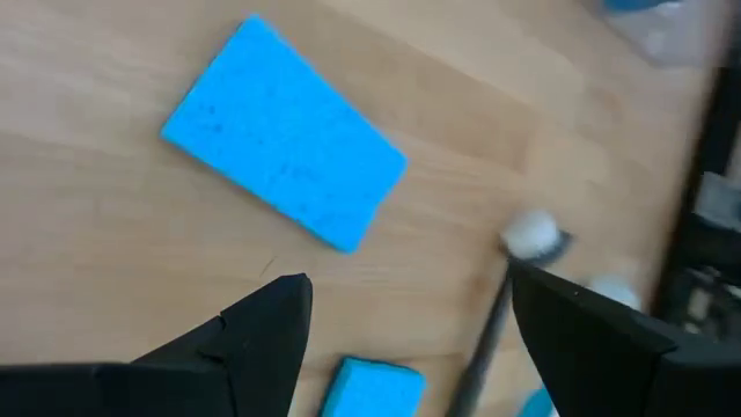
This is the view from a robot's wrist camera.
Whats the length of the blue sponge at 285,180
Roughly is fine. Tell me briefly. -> close to 10 cm
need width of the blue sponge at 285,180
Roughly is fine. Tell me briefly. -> 6 cm or so.
